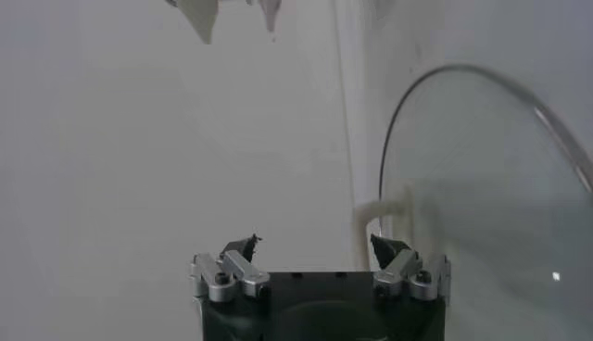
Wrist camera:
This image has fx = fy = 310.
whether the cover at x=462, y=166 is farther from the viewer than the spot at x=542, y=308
yes

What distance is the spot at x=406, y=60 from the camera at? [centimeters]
I'd estimate 29.1 cm.

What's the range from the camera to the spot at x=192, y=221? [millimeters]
Depth: 540 mm.

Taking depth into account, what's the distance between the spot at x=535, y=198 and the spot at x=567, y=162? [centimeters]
Just about 2.4 cm.

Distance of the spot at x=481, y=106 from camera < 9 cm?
no

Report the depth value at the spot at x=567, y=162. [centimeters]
It's about 12.9 cm away.

